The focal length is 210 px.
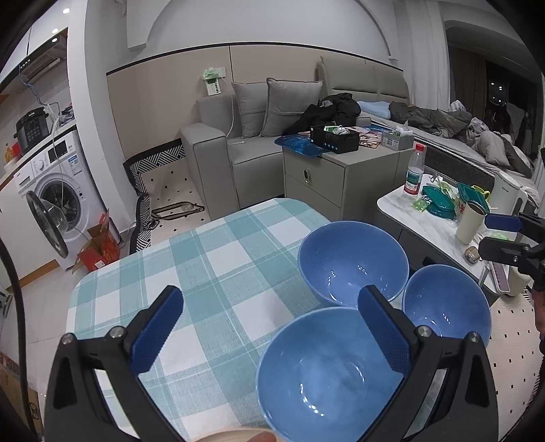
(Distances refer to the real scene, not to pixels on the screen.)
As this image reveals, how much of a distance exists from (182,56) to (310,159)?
4.640 feet

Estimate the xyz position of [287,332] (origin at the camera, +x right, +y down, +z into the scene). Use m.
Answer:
(0.018, 0.118, 0.208)

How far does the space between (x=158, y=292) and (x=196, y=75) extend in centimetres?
168.0

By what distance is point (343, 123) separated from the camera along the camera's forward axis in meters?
1.310

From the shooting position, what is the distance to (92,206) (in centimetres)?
94.5

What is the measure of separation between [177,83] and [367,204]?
5.284 feet

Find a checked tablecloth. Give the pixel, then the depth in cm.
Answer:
[191,269], 40.0 cm

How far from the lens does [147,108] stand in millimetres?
1247

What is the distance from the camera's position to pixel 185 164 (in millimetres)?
1663

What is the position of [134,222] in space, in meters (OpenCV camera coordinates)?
(-0.934, -0.020, 1.208)

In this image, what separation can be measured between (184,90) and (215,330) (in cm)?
172.4

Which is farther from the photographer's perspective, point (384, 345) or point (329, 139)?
point (329, 139)

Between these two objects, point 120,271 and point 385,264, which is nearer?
point 385,264

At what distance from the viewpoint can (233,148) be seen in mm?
1310

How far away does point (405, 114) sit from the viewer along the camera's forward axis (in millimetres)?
1527

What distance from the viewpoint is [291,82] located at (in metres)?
1.211

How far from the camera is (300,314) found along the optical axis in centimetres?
30.7

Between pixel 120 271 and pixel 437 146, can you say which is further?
pixel 437 146

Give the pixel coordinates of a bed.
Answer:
(453, 136)
